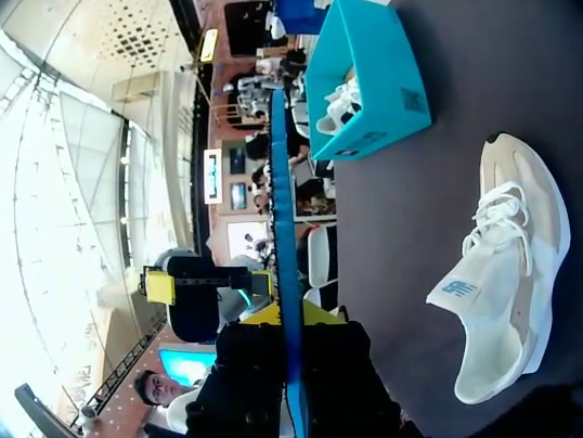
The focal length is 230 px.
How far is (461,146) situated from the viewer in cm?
26.1

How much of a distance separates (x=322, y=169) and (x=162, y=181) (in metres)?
5.786

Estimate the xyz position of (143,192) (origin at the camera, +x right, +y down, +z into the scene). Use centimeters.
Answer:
(-434.4, -76.8, 566.2)

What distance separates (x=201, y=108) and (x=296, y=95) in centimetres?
444.3

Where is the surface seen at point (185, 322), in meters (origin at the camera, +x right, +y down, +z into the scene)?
(-0.130, 0.127, 0.238)

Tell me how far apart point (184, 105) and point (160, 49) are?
2.406 metres

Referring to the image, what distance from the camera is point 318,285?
1499 mm

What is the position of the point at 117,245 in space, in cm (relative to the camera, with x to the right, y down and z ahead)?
(-450.5, 69.9, 462.9)

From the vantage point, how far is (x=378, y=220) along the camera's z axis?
1.845 feet

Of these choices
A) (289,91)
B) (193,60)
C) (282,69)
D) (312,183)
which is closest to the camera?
(312,183)

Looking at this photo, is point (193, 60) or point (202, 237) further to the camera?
point (202, 237)

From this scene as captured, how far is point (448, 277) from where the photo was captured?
6.04 inches

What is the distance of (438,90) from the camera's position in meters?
0.278

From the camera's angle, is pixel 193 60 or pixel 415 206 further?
pixel 193 60

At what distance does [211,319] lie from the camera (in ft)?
0.832

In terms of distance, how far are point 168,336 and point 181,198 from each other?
14.416ft

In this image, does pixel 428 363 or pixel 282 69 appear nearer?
pixel 428 363

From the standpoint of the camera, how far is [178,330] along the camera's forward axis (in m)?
0.233

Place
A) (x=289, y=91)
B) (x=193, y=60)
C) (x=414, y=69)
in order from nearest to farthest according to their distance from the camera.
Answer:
(x=414, y=69) → (x=289, y=91) → (x=193, y=60)

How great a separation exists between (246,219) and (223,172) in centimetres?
162.9

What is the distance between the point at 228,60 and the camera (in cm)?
584.4

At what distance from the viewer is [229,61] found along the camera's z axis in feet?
19.295

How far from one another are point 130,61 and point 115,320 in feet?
22.618
